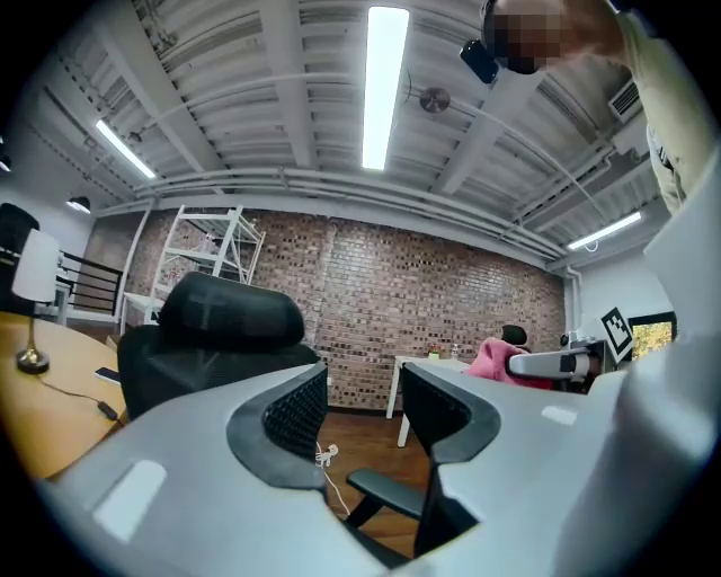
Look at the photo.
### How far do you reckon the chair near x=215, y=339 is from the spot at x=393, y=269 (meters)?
Approx. 1.92 metres

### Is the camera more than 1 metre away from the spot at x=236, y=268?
Yes

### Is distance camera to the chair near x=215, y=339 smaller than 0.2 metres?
No

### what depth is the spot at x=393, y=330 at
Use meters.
Approx. 1.91 metres

